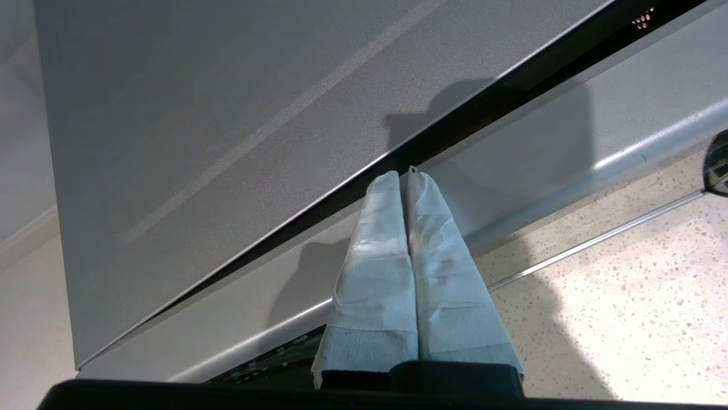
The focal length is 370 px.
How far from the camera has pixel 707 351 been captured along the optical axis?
28.6 centimetres

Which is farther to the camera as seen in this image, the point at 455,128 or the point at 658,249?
the point at 658,249

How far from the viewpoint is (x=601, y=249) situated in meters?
0.321

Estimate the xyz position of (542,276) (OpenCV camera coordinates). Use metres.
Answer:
(0.163, 0.064, 0.335)

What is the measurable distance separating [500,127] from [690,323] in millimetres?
284

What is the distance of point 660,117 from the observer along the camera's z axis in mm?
124

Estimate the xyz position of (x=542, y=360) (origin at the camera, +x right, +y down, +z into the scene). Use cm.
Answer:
(16.0, 13.8, 32.7)

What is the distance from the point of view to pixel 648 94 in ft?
0.417

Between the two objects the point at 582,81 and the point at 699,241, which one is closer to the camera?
the point at 582,81

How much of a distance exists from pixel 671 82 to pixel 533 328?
0.263m

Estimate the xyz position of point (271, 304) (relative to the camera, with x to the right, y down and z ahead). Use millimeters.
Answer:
(-43, 45, 169)

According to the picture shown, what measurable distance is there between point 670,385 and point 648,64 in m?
0.293

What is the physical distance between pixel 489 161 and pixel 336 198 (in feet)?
0.222

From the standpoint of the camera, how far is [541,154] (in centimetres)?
13.8

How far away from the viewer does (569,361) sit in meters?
0.319

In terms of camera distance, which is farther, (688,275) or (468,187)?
(688,275)

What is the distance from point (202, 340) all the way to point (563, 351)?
0.299 metres

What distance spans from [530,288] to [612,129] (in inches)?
9.48

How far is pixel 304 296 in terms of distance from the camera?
0.162 meters

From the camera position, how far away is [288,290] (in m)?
0.166

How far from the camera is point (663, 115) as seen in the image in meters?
0.124
